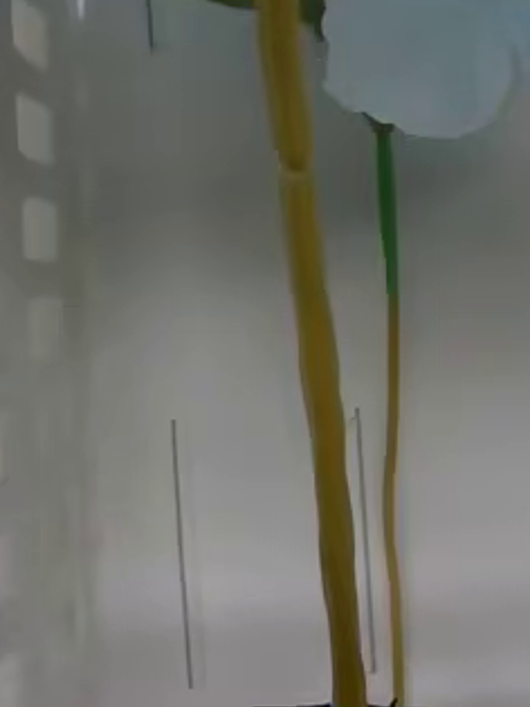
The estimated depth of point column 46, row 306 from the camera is 9 in.
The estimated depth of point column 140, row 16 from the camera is 10 in.
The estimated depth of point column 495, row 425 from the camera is 10 in.
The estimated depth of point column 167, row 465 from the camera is 10 in.
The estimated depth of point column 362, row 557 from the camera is 10 in.
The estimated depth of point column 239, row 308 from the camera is 10 in.
